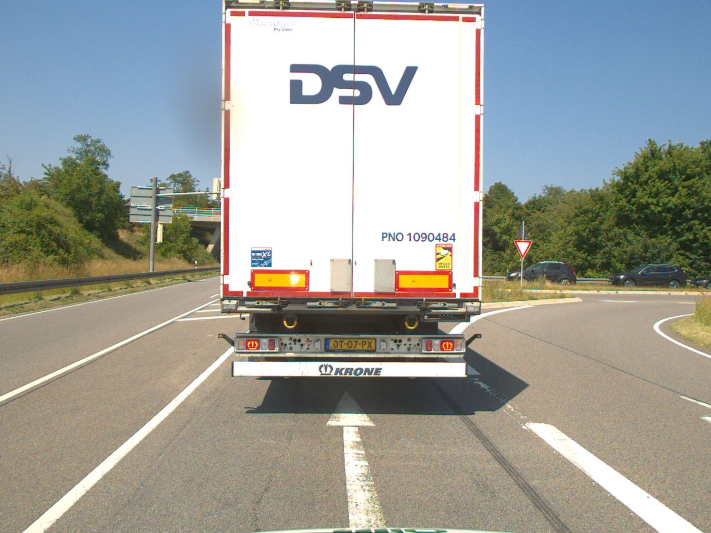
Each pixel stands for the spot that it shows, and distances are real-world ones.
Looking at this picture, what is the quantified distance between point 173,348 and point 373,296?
256 inches

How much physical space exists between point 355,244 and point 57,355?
21.3 feet

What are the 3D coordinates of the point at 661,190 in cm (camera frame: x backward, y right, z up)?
(-5175, 2206, 523)

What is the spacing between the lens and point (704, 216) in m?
51.6

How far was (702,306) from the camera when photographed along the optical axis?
881 inches

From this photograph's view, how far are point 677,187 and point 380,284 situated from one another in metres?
49.7

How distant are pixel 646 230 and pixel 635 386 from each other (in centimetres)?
4638

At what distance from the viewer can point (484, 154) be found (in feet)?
23.4

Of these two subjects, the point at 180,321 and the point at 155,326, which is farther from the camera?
the point at 180,321

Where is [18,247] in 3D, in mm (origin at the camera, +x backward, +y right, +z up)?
(-33214, -15648, 857)

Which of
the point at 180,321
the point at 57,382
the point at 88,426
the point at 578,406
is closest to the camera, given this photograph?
the point at 88,426

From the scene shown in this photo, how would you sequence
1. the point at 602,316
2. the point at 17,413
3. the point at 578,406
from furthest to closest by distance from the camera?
the point at 602,316 → the point at 578,406 → the point at 17,413

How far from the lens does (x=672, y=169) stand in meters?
51.9

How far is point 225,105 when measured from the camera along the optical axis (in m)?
6.85

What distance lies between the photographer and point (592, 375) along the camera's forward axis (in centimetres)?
1017

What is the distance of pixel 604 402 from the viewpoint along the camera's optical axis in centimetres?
805

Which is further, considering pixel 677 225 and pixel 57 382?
pixel 677 225

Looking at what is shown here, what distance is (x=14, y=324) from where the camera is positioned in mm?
16810

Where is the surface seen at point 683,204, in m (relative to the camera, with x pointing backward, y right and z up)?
(-51.23, 23.34, 4.20)

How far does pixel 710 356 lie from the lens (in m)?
13.2

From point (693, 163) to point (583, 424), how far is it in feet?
165

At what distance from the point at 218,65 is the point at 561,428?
15.0ft

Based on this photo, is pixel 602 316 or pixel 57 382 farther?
pixel 602 316
